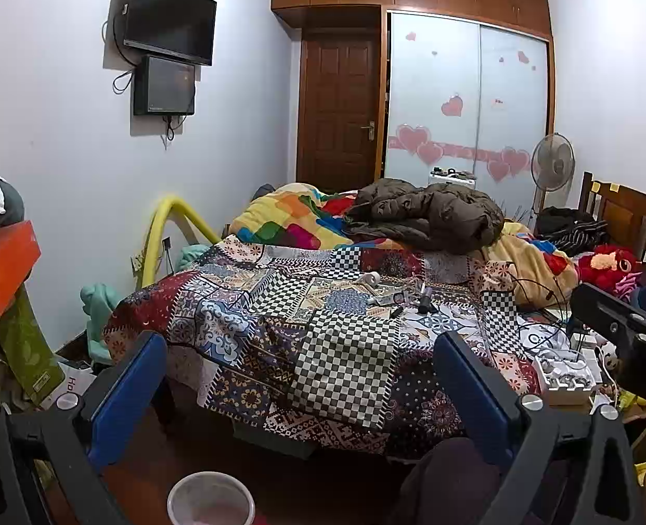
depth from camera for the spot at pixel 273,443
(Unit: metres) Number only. 0.83
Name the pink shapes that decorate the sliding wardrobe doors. Hearts
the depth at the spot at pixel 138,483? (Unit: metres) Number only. 0.63
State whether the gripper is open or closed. Open
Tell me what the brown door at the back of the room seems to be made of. The door seems to be made of wood.
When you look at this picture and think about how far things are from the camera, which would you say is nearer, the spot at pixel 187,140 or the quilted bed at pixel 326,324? quilted bed at pixel 326,324
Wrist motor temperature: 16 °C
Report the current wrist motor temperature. The wrist motor temperature is 16 °C.
